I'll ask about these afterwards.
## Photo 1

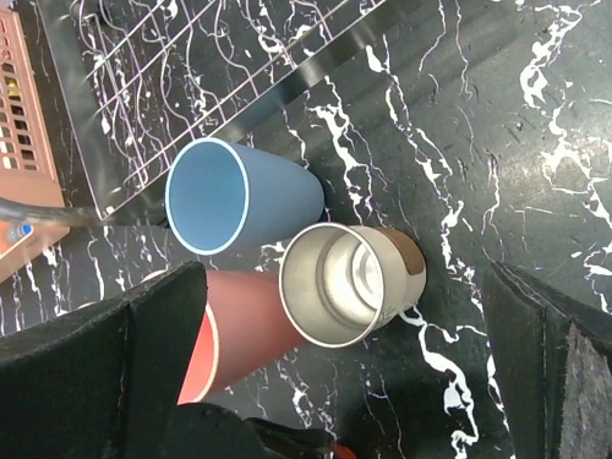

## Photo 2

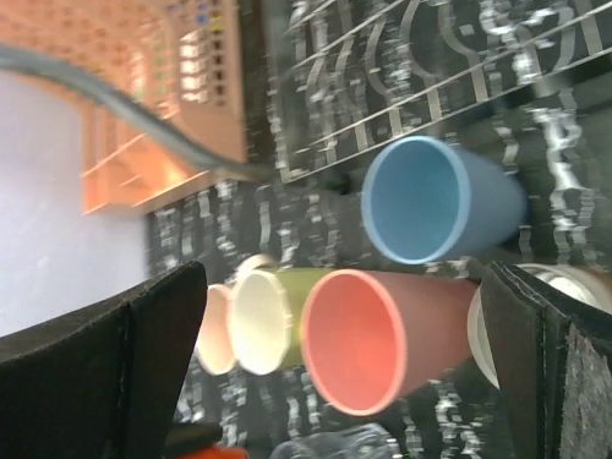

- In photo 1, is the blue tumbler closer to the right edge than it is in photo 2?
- no
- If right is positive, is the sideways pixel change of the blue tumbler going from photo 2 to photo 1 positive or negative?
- negative
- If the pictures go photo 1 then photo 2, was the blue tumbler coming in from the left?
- yes
